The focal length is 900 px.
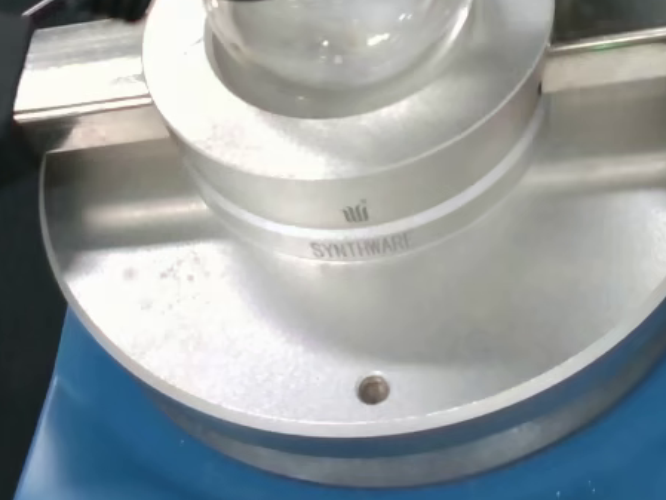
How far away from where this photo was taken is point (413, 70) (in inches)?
6.38

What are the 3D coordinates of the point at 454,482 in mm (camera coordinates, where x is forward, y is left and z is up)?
(181, -24, -46)

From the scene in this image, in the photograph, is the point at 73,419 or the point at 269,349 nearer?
the point at 269,349

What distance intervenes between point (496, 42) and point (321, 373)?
0.068 m

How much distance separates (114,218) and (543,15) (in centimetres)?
9.4

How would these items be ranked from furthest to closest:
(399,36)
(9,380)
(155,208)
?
(9,380) → (155,208) → (399,36)

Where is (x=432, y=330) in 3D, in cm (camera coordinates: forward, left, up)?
(16.6, -1.8, -1.5)

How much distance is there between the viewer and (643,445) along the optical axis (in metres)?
0.183

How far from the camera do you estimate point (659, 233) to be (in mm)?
170

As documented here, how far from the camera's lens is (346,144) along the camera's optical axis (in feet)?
0.524

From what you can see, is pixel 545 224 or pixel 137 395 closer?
pixel 545 224

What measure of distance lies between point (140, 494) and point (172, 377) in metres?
0.036

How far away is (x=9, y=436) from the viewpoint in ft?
0.871

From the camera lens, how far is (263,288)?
6.89 inches

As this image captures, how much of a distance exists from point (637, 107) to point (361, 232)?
0.063m

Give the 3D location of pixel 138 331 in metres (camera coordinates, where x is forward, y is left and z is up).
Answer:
(0.174, 0.037, -0.016)

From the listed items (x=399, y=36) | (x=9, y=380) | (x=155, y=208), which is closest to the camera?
(x=399, y=36)

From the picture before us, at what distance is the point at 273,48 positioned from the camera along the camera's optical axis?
164 millimetres

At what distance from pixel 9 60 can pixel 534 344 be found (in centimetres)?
11.7

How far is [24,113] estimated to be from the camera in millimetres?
176

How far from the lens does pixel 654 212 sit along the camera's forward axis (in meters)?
0.172

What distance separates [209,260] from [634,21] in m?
0.092

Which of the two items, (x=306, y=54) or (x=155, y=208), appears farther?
(x=155, y=208)
